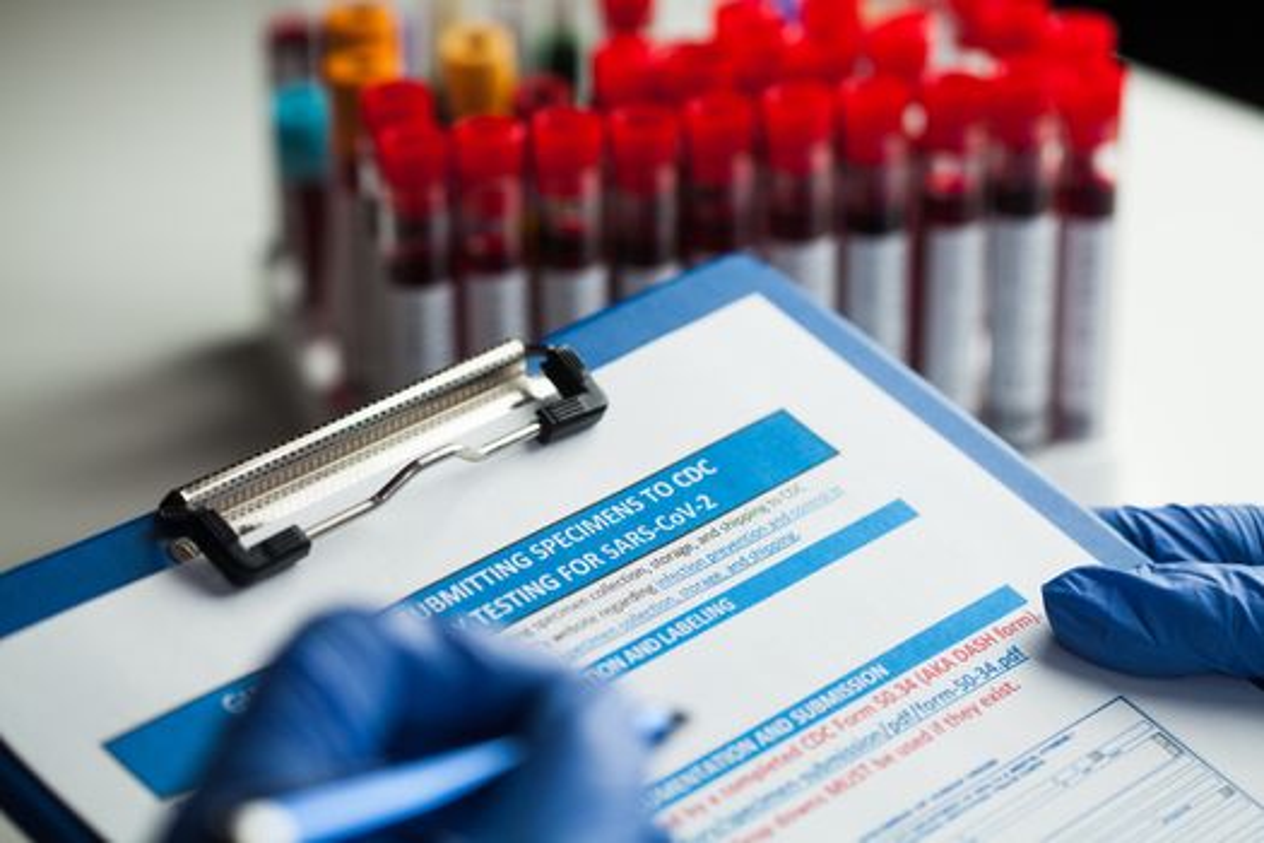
(1) Which is the closer of the two, the red tube cap at column 718, row 136 or the blue section heading at column 526, row 572? Use a full sentence.
Solution: Of the blue section heading at column 526, row 572 and the red tube cap at column 718, row 136, the one nearer the lens is the blue section heading.
(2) Which is the closer of the two, the spot at pixel column 615, row 463 or the label on tube at column 1022, row 328? Use a full sentence.
Solution: Of the label on tube at column 1022, row 328 and the spot at pixel column 615, row 463, the one nearer the lens is the spot at pixel column 615, row 463.
(3) Which is the closer of the two, the spot at pixel column 338, row 586 or the spot at pixel column 388, row 191? Use a full sentence.
Solution: Of the spot at pixel column 388, row 191 and the spot at pixel column 338, row 586, the one nearer the lens is the spot at pixel column 338, row 586.
(4) Please report the distance between the lens and the spot at pixel column 1135, row 408. I need it in centimetres. Use a full sentence.
Solution: The distance from the camera to the spot at pixel column 1135, row 408 is 92.6 cm.
